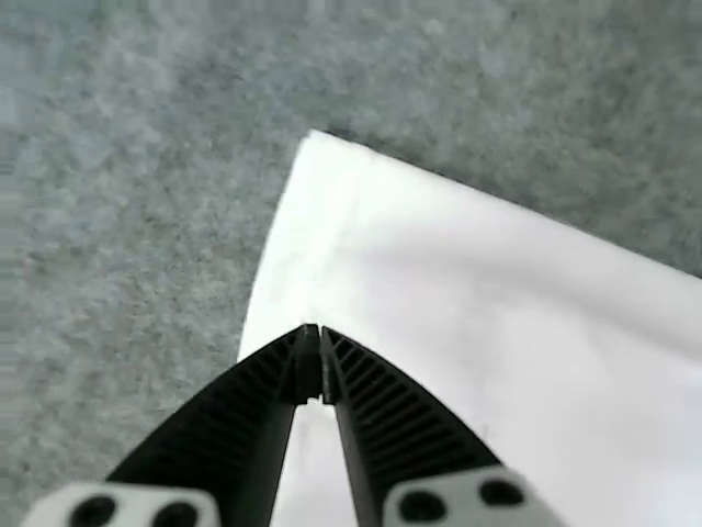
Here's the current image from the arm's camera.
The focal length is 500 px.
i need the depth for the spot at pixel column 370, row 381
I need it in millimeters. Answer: Approx. 106 mm
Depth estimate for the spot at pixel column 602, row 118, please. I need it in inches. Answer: Approx. 5.7 in
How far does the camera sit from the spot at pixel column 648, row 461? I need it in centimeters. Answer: Approx. 17.7 cm
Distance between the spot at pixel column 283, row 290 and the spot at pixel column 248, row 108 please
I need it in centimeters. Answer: Approx. 5.4 cm
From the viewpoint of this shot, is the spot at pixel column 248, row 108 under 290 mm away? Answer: Yes
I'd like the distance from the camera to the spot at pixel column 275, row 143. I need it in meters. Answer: Approx. 0.143 m
